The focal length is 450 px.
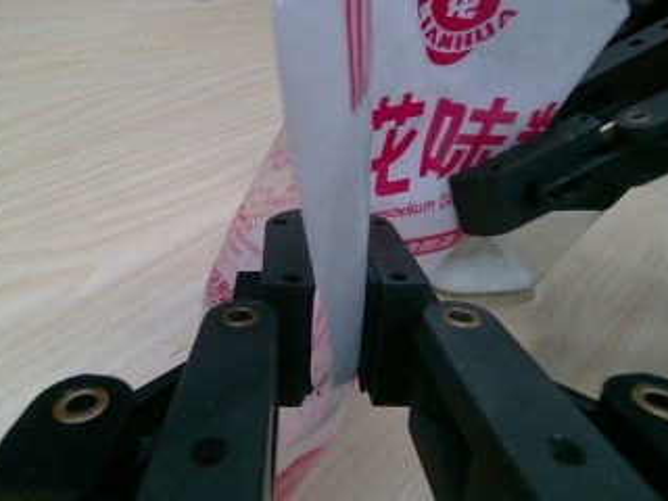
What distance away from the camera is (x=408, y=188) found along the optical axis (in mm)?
137

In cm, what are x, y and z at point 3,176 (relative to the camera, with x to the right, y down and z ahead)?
(-17.4, -3.9, 22.2)

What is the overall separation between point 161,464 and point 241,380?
0.016 metres

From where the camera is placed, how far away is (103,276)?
198 millimetres

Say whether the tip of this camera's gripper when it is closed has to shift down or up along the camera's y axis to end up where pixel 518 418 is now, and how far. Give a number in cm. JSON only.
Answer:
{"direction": "down", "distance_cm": 1.8}

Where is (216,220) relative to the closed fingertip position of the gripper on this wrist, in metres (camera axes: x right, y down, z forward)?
(-0.064, -0.018, 0.130)

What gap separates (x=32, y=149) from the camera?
24.1 centimetres

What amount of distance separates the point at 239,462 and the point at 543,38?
4.82 inches

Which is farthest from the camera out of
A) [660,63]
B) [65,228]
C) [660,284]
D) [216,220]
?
[660,284]

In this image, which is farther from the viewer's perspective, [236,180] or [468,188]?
[236,180]

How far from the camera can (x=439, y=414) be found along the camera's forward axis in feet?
0.233

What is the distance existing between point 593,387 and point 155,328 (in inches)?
8.31

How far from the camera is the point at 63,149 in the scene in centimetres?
24.8

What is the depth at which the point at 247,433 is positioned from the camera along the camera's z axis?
0.052 m

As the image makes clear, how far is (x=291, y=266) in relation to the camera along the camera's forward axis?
85 mm

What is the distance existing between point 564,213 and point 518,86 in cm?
10.9

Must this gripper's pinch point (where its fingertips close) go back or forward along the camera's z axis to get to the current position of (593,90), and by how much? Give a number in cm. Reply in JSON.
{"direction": "forward", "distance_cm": 4.3}

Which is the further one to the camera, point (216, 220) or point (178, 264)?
point (216, 220)

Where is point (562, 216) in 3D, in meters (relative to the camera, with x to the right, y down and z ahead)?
(0.103, -0.016, 0.215)

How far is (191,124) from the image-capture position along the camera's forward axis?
29.4cm

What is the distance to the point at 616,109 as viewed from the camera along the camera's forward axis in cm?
15.7

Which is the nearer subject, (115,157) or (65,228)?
(65,228)

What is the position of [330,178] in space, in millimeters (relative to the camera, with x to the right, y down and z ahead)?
(-1, -10, 65)

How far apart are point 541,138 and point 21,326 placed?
19.9 centimetres

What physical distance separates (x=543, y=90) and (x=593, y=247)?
0.740 feet

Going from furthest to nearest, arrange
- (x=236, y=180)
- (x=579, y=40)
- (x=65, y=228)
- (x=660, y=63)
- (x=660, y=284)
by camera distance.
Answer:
(x=660, y=284) > (x=236, y=180) > (x=65, y=228) > (x=660, y=63) > (x=579, y=40)

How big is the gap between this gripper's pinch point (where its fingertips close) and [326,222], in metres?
0.045
